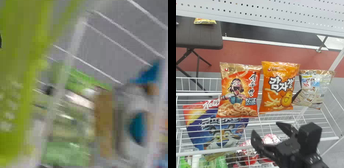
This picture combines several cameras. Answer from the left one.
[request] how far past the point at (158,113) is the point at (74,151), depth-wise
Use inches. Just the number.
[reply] 19.0
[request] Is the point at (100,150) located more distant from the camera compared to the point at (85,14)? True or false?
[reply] False.
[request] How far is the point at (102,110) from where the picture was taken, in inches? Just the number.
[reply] 19.7
